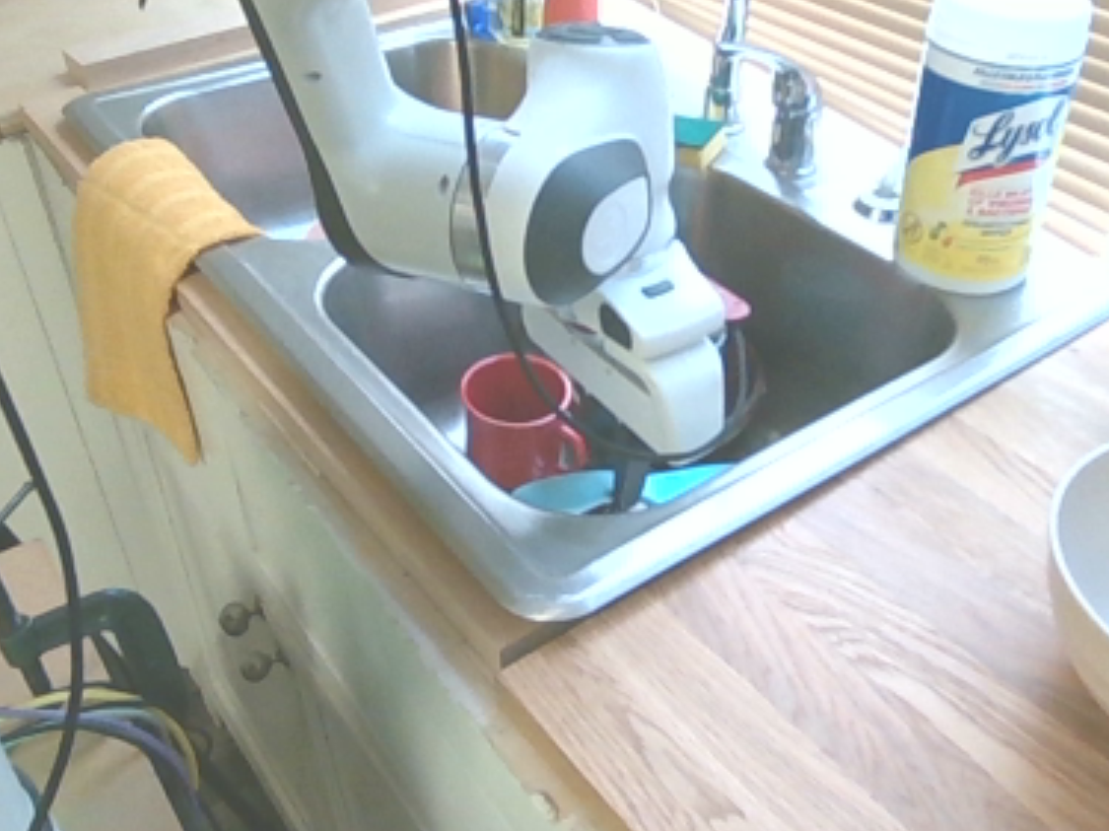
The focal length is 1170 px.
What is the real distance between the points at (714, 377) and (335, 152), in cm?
25.7
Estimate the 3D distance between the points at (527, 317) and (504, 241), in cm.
25.4
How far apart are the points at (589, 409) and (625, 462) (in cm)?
4.7
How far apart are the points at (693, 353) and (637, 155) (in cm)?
13.2
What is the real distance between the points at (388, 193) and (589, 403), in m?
0.253
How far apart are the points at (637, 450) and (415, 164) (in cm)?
27.8
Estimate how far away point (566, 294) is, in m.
0.618
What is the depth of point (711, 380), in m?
0.708
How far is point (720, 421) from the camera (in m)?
0.724
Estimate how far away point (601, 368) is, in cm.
76.7
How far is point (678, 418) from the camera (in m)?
0.704
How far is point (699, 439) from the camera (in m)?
0.719
